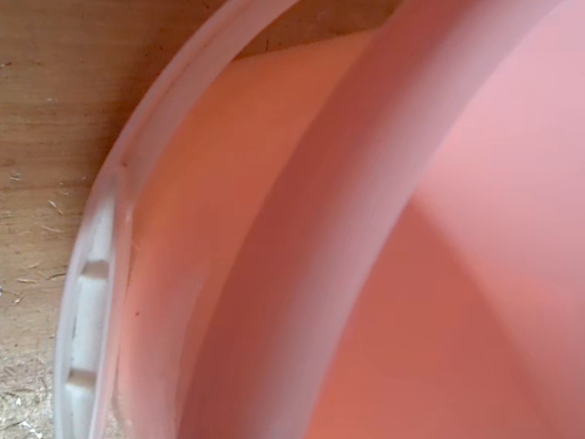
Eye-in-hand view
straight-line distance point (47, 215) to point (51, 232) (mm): 8
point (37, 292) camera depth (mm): 235
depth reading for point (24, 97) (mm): 214
